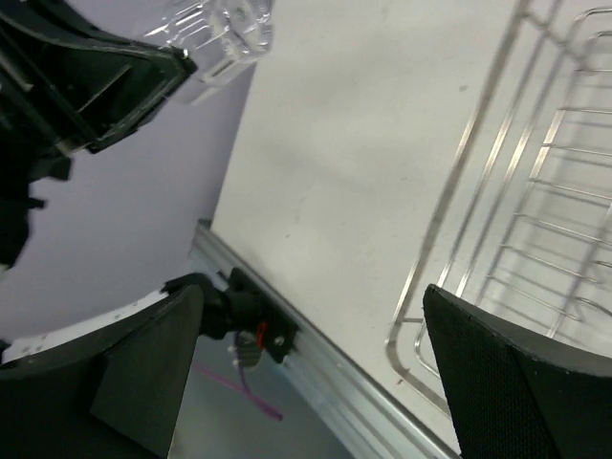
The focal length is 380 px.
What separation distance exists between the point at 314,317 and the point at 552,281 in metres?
0.302

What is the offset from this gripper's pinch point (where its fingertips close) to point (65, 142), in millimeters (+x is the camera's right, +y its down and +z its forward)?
(-163, -79, 97)

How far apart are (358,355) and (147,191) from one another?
529mm

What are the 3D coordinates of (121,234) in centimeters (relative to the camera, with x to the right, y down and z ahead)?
(-38.3, -0.2, 74.6)

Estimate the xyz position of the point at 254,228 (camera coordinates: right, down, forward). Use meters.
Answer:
(-0.103, -0.013, 0.662)

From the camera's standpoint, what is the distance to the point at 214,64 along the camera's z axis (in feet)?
0.747

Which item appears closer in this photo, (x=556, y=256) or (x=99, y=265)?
(x=556, y=256)

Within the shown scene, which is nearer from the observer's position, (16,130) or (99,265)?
(16,130)

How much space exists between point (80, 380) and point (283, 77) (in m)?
0.638

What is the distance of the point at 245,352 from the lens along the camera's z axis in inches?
23.94

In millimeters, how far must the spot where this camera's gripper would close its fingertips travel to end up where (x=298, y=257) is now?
416

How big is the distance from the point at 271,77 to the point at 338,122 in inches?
8.60

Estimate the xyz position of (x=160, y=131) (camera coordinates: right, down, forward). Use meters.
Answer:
(-0.290, -0.197, 0.708)

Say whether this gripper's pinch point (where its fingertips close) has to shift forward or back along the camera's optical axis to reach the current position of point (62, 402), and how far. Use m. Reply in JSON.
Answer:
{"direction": "back", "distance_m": 0.081}

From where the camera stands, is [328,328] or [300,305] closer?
[328,328]

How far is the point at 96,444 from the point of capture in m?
0.078

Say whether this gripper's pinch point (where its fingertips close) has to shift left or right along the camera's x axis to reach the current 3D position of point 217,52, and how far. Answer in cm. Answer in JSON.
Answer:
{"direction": "left", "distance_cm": 5.6}

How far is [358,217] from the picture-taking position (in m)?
0.482

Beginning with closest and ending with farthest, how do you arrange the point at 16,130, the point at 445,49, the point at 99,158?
the point at 16,130
the point at 445,49
the point at 99,158

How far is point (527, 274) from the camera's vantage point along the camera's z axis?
32.6 centimetres

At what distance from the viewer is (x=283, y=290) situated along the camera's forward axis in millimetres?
584

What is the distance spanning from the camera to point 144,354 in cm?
9.9

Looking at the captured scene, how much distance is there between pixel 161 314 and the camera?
11.0 cm

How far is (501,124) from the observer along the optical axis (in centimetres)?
35.5

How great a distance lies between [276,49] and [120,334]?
26.46 inches

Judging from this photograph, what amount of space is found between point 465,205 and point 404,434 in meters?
0.250

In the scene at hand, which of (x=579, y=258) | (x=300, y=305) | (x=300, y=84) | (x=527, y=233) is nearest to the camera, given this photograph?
(x=579, y=258)
